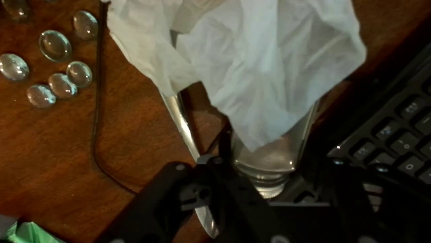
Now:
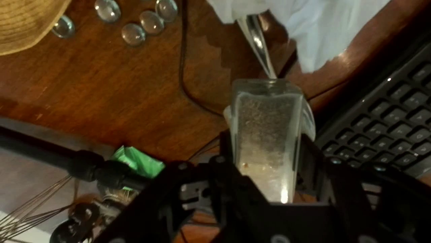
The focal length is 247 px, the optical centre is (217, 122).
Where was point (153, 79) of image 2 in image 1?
[62, 146]
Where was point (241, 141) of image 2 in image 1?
moved
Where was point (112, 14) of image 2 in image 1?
[19, 72]
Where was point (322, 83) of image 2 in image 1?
hidden
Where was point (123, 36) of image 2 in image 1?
[29, 96]
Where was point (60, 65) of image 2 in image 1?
out of view
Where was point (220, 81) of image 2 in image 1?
[140, 155]
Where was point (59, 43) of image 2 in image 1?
out of view
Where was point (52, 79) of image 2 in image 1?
out of view
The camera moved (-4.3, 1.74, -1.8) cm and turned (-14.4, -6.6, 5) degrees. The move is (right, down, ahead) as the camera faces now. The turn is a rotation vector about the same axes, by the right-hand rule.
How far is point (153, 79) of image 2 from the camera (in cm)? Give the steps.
Match in image 1: (62, 146)
Lens distortion: small
Without the rotation = (62, 146) rotated by (14.4, 6.6, -5) degrees = (99, 96)
Shift in x = 99 − 153 = -54 px
Pixels from centre = 99 − 217 = -118 px
Depth = (focal length × move right − pixels from centre × move ahead) / shift = (247 × (-4.3) − (-118) × (-1.8)) / (-54) = (-1062.1 − 212.4) / (-54) = -1274.5 / (-54) = 23.6 cm
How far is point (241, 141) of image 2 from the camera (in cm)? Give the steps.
Match in image 1: it moved, so can't triangulate
Depth by eye ≈ 14.9 cm
